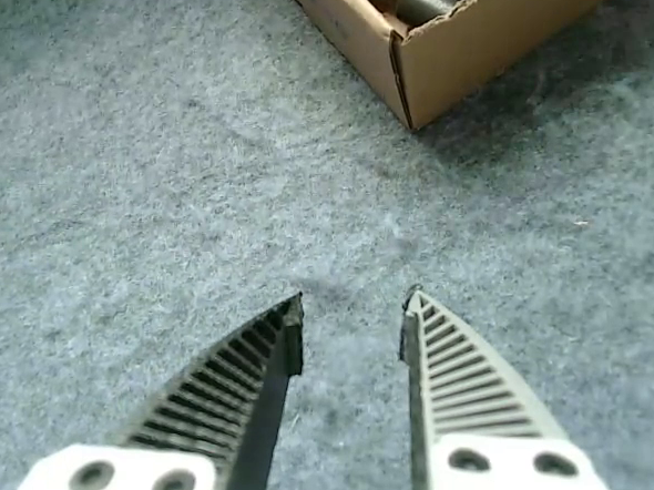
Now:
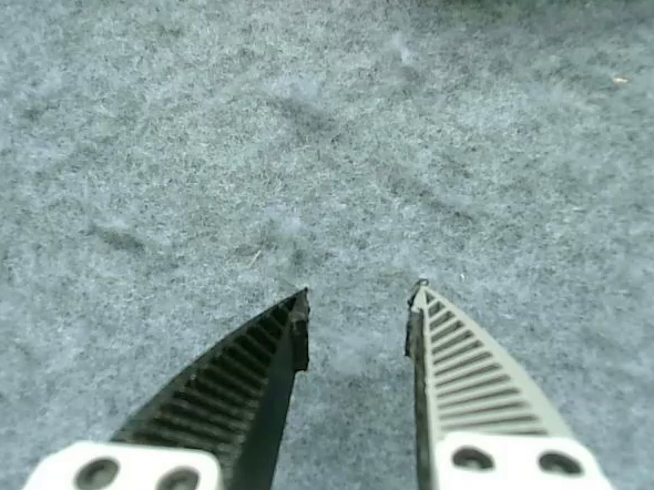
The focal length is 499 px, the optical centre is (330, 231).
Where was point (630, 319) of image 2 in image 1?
[648, 440]
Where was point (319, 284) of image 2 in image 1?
[353, 440]
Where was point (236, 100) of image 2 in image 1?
[266, 284]
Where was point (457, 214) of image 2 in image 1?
hidden
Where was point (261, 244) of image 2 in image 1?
[297, 408]
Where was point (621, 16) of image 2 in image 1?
[570, 171]
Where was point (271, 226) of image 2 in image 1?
[304, 390]
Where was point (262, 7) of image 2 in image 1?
[279, 209]
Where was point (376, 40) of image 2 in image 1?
[372, 220]
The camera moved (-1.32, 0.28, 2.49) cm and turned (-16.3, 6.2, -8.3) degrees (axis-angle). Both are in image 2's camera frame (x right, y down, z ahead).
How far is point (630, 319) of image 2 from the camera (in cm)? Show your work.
Match in image 1: (648, 440)
Lens distortion: small
Corrected for the turn = (648, 440) rotated by (16.3, -6.2, 8.3) degrees = (537, 314)
Parallax in x = 537 - 630 = -93 px
Pixels from centre = 537 - 330 = 207 px
Depth = (focal length · move right - pixels from centre · move ahead) / parallax = (499 · (-1.32) - 207 · 2.49) / (-93) = (-658.68 - 515.43) / (-93) = -1174.11 / (-93) = 12.6 cm
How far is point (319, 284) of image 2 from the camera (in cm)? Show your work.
Match in image 1: (353, 440)
Lens distortion: small
Corrected for the turn = (353, 440) rotated by (16.3, -6.2, 8.3) degrees = (281, 285)
Parallax in x = 281 - 319 = -38 px
Pixels from centre = 281 - 330 = -49 px
Depth = (focal length · move right - pixels from centre · move ahead) / parallax = (499 · (-1.32) - (-49) · 2.49) / (-38) = (-658.68 - (-122.01)) / (-38) = -536.67 / (-38) = 14.1 cm
